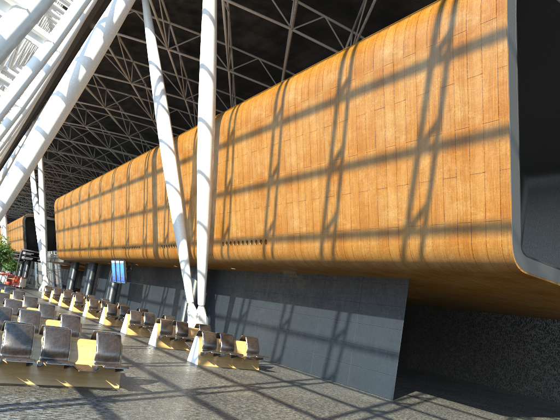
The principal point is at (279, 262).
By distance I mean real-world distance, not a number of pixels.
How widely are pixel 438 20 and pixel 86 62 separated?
9674mm

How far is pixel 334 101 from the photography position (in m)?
11.6

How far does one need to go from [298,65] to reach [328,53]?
108 inches

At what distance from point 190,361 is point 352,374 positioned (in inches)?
173

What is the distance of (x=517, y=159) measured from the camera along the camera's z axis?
27.1 ft

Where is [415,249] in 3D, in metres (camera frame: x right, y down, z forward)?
(2.77, -0.26, 9.85)

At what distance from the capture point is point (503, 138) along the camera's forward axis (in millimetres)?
8174

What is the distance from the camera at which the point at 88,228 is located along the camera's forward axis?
105 feet

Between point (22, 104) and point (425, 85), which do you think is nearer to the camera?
point (22, 104)

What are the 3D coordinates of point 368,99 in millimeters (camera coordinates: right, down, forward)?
(1964, -3592, 10655)

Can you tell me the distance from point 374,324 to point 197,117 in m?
36.1

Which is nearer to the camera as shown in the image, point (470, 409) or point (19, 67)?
point (470, 409)

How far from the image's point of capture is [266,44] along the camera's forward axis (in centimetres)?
2987

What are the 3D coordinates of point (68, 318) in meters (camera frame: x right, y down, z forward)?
(-4.63, 1.22, 10.53)

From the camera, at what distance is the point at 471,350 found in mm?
21940

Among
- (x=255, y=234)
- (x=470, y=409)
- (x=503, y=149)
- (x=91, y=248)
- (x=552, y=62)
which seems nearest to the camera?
(x=503, y=149)

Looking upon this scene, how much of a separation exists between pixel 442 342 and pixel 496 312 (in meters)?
4.89

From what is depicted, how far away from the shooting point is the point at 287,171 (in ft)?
43.6

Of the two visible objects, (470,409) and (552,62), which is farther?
(470,409)

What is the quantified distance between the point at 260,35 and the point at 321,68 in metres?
19.1

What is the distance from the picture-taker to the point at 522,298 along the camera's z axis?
12.3 m

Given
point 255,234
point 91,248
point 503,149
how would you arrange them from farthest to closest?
point 91,248 > point 255,234 > point 503,149

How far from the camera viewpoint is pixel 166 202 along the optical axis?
67.5 feet
